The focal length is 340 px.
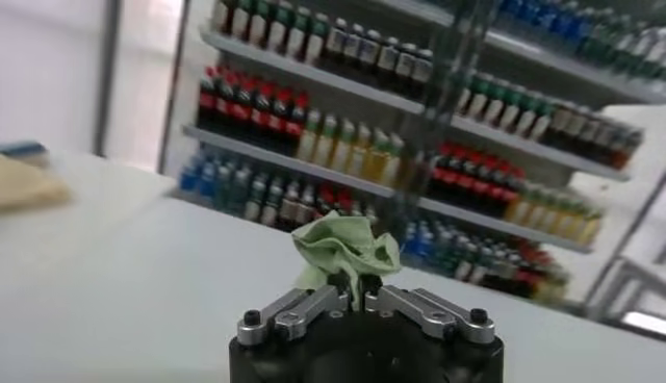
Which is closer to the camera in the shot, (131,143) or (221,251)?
(221,251)

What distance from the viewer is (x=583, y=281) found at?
1757 millimetres

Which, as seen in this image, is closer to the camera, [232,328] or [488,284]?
[232,328]

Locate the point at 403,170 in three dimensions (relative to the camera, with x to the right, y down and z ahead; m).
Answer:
(0.290, -0.111, 1.423)

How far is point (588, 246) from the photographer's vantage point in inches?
61.02

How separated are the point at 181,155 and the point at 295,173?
565 millimetres

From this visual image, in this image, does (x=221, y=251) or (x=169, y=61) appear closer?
(x=221, y=251)

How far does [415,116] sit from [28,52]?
6.658ft

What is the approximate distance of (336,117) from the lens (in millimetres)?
1480

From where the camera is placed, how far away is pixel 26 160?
53.9 cm

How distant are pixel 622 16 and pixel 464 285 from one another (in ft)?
4.796

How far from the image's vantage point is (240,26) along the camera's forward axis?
1279 mm

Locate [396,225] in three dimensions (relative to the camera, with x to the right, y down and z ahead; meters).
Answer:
(0.261, 0.115, 1.408)

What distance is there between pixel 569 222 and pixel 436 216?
57.6cm

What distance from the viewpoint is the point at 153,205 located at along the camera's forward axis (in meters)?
0.567

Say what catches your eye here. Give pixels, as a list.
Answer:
- pinched green cloth (346,247)

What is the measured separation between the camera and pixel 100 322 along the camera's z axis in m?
0.337

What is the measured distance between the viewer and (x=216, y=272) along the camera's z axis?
1.530ft
